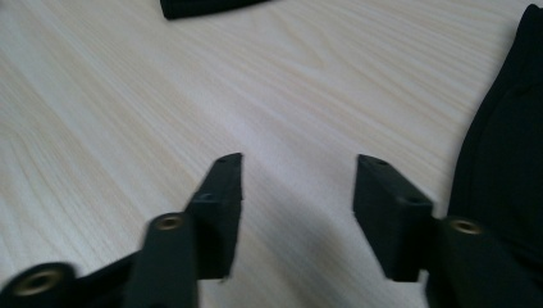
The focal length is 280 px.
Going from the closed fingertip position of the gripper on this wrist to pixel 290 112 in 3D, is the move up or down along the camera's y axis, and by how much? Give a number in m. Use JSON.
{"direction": "up", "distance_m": 0.032}

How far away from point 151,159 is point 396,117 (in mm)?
135

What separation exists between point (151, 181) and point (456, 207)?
145 millimetres

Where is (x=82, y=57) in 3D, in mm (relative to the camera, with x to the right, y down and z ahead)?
(-122, -64, 180)

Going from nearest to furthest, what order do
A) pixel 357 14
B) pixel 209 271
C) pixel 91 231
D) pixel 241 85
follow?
pixel 209 271 < pixel 91 231 < pixel 241 85 < pixel 357 14

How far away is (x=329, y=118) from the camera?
156 millimetres

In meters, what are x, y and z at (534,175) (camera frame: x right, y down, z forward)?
(0.123, 0.009, 0.129)

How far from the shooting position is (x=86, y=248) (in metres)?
0.123

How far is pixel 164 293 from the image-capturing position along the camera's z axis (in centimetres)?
4.8

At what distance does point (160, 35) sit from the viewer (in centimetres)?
18.9

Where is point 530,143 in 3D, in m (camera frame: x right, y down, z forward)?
(0.129, -0.006, 0.137)

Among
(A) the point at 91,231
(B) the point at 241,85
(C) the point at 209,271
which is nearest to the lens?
(C) the point at 209,271

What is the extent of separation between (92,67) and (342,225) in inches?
6.97

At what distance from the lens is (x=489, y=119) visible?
0.147 meters

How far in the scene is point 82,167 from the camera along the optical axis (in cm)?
14.1

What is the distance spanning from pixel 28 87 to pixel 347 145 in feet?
0.629

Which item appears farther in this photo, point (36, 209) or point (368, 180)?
point (36, 209)

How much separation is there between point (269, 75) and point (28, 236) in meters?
0.147

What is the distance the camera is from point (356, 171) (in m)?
0.097

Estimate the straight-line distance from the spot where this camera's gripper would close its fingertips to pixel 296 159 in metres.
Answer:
0.032

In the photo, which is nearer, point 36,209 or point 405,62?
point 36,209

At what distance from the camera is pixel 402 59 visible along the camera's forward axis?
178mm

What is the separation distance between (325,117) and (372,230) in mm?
84

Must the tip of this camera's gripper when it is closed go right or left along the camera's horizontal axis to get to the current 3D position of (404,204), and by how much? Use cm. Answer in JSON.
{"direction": "right", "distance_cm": 2.5}

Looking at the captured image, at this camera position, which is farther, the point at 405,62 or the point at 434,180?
the point at 405,62

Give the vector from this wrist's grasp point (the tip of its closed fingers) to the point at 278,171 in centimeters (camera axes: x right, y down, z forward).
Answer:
(-0.5, 0.0, 2.8)

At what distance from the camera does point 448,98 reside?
164 millimetres
